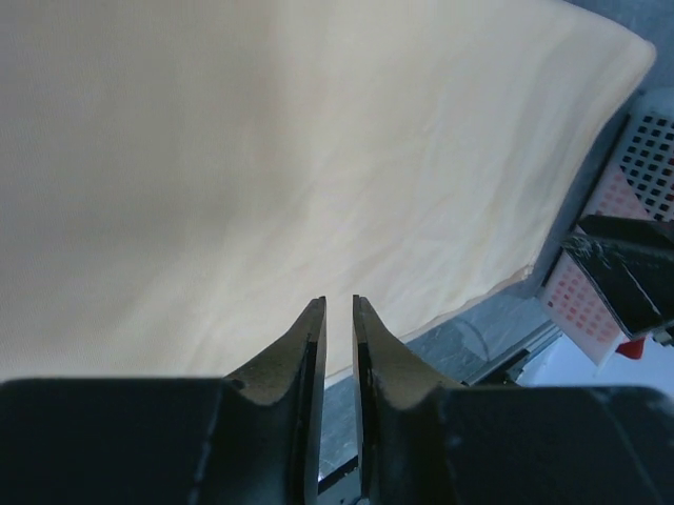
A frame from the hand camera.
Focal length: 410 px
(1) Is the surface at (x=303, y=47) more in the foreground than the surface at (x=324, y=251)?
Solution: Yes.
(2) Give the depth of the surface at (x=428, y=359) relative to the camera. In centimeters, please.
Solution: About 38.2 cm.
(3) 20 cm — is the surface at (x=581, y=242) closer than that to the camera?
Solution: No.
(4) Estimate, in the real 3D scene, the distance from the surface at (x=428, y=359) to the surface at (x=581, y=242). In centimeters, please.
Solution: About 16.6 cm.
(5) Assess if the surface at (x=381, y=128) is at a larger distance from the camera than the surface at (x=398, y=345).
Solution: Yes.
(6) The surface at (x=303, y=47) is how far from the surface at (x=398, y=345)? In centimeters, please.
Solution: About 11.3 cm.
